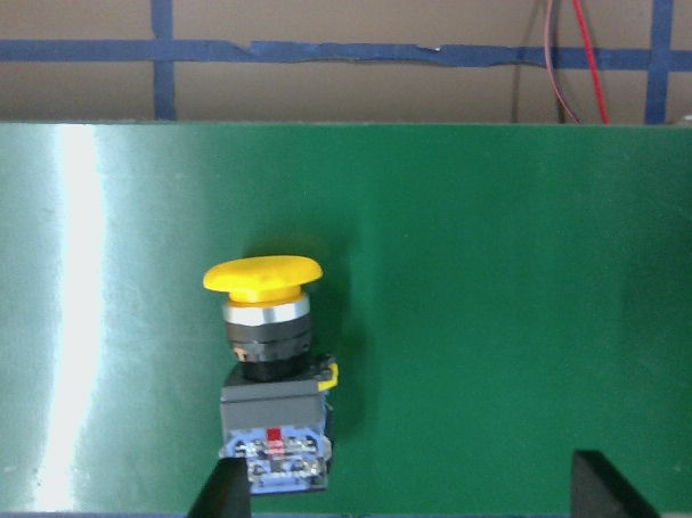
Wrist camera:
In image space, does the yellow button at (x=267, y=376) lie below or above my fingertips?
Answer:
Above
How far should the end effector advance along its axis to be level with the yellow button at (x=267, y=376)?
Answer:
18mm
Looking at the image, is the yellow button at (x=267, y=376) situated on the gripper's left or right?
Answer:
Left
